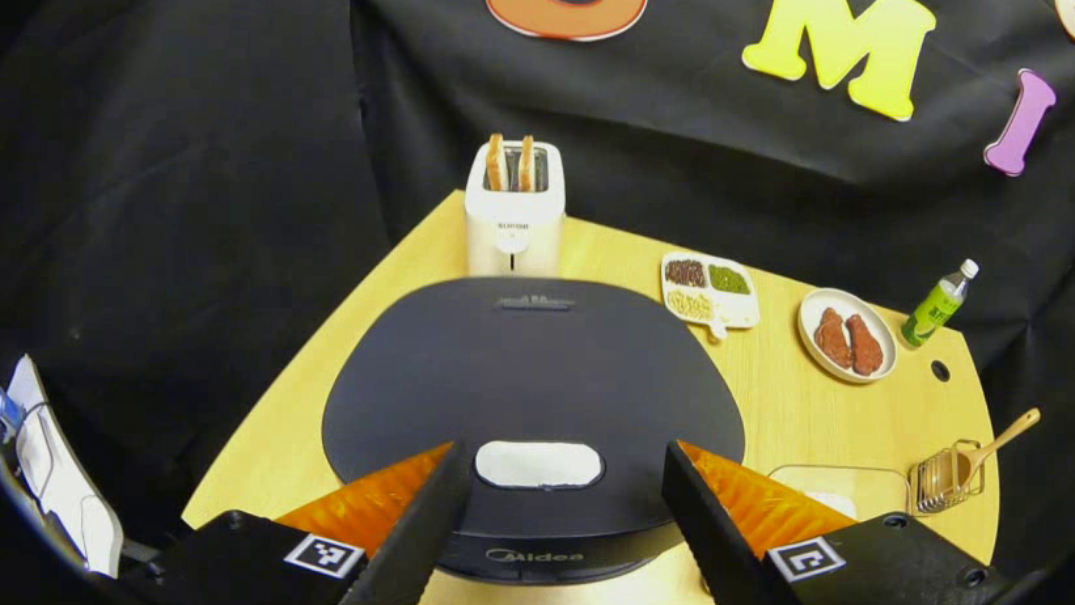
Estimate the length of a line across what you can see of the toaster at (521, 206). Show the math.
Physical size ≈ 11.0 cm
Opposite edges: (464, 206), (564, 206)
Size in pixels = 564 − 464 = 100 px
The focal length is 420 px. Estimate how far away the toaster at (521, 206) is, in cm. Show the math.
Depth = focal length × physical size / size in pixels = 420 × 11.0 / 100 = 46.2 cm
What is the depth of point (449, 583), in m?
0.251
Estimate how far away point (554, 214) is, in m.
0.444
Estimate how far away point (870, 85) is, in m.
0.504
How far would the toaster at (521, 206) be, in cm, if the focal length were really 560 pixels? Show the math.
Depth = focal length × physical size / size in pixels = 560 × 11.0 / 100 = 61.6 cm
